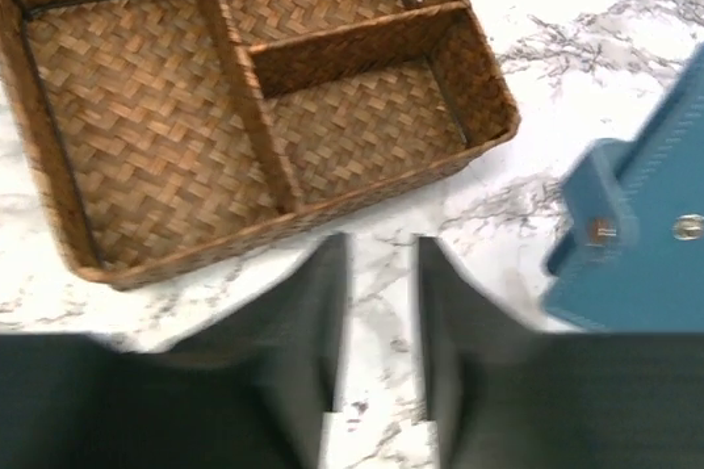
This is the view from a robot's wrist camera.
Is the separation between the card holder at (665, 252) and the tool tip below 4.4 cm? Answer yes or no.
no
